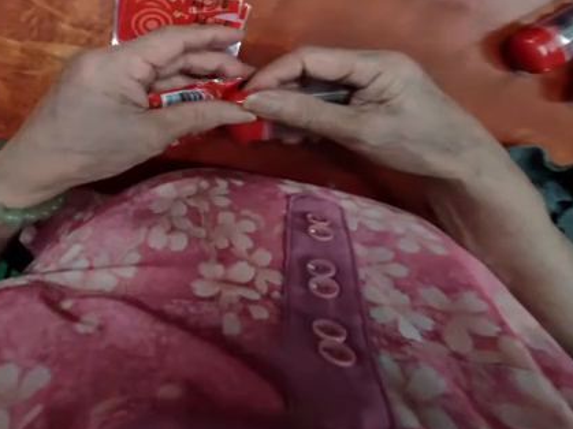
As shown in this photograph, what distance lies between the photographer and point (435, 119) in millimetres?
206

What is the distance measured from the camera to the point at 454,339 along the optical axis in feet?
0.712

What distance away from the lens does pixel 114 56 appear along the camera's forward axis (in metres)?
0.155

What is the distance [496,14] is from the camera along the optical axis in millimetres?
267

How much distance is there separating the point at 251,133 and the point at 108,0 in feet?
0.417

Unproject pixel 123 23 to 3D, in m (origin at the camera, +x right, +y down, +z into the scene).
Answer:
(-0.085, -0.134, 0.203)

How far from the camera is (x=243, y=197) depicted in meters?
0.246

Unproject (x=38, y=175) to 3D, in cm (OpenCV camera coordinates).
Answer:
(-10.3, -1.9, 16.9)

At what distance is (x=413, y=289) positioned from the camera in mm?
235

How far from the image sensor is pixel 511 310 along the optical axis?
26.5 cm

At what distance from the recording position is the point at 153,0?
0.199 m

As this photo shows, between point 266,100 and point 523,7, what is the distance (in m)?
0.189

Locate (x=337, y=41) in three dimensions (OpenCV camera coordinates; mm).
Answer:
(32, -134, 253)

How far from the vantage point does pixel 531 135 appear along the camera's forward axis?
0.335 meters
